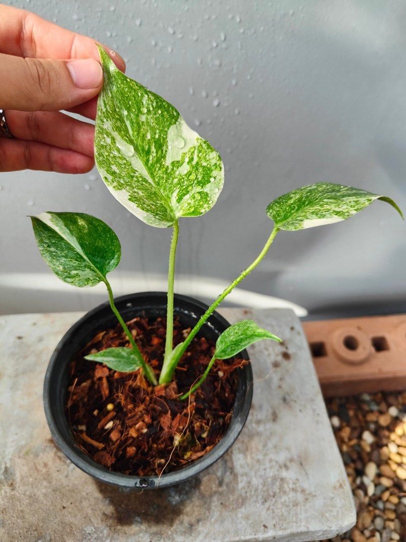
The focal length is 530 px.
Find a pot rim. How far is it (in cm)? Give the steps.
Location: (155, 479)
Edge pixels: (44, 402), (245, 418)
Span in pixels = sqrt((245 - 44)**2 + (418 - 402)**2) = 202 px
True span ~ 11.6 cm
Distance = focal length * true span / span in pixels = 530 * 11.6 / 202 = 30.4 cm
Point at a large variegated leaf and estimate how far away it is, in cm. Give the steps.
Location: (151, 153)
Edge pixels: (99, 47), (195, 215)
Span in pixels = sqrt((195 - 99)**2 + (215 - 47)**2) = 193 px
True span ~ 9.6 cm
Distance = focal length * true span / span in pixels = 530 * 9.6 / 193 = 26.4 cm
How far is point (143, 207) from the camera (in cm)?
27.2
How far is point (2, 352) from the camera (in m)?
0.421
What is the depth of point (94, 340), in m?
0.364
